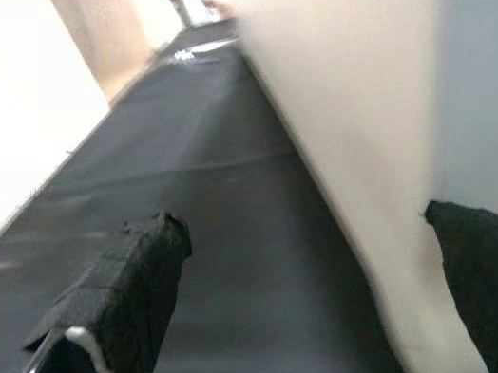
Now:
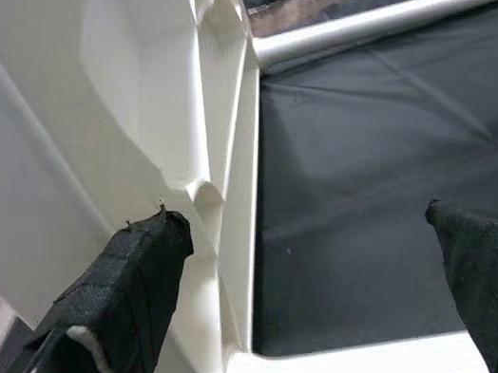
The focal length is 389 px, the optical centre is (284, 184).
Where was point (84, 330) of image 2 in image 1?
on the gripper
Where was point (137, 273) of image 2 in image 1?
on the gripper
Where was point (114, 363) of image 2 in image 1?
on the gripper
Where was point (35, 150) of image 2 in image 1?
out of view
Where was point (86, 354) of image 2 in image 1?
on the gripper
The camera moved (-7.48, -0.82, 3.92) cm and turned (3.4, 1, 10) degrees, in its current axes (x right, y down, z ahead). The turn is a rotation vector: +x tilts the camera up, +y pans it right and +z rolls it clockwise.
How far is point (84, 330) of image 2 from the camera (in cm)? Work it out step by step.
Same point in image 1: it moves with the camera, so can't triangulate
Depth by eye ~ 5.9 cm
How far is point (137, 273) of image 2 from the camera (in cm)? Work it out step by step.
Same point in image 1: it moves with the camera, so can't triangulate
Depth by eye ~ 7.2 cm
